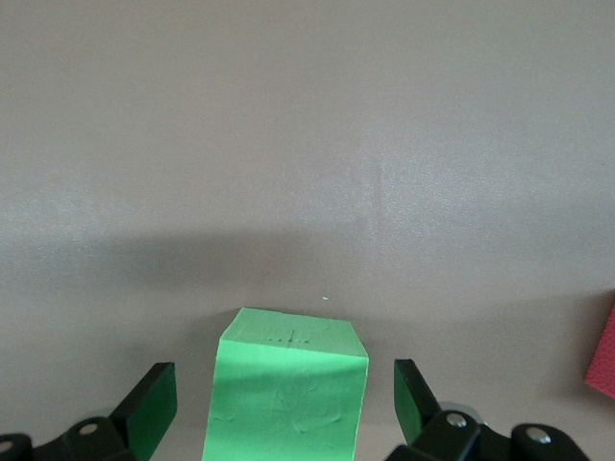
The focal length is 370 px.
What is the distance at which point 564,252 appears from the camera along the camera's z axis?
21.0 centimetres

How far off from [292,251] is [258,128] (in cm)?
7.0

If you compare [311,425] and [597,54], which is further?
[597,54]

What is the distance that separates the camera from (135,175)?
0.660 feet

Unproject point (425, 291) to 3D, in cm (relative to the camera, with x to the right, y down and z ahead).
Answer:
(6.4, 3.3, 20.7)

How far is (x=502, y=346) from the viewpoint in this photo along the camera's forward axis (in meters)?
0.209

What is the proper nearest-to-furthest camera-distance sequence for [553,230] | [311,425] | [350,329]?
[311,425] → [350,329] → [553,230]

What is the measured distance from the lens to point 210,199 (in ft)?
0.665

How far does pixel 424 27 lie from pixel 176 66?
0.453ft

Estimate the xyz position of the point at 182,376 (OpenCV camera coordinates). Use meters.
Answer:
(-0.070, 0.079, 0.204)

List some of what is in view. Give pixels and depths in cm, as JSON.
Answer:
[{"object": "green block", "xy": [286, 399], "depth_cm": 14.4}]

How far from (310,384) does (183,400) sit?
3.86 inches

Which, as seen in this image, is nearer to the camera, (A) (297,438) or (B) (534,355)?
(A) (297,438)

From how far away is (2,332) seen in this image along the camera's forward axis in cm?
20.1

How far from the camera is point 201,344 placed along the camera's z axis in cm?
20.4

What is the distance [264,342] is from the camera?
149mm

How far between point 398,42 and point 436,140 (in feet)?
0.191

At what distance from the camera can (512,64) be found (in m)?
0.207
